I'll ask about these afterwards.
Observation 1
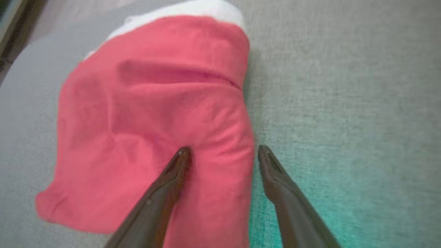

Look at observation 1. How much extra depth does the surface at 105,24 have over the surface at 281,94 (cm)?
Approx. 12.9 cm.
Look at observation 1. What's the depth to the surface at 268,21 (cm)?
Approx. 14.1 cm.
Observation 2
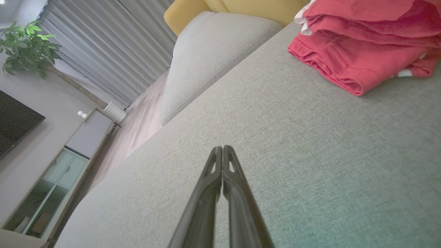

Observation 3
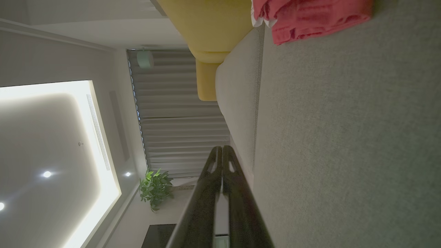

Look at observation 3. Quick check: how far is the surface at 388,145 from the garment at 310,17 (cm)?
Approx. 12.6 cm.
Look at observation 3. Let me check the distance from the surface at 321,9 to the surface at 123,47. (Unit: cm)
Approx. 361.1 cm.
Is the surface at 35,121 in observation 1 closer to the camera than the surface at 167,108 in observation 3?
Yes.
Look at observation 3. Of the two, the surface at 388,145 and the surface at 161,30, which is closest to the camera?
The surface at 388,145.
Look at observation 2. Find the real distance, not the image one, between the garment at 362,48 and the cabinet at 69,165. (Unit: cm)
Approx. 259.0 cm.
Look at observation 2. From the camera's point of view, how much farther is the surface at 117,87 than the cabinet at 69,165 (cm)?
Approx. 157.9 cm.
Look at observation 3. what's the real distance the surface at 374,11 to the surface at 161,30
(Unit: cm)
Approx. 225.7 cm.
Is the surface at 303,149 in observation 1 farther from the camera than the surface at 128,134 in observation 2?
No.
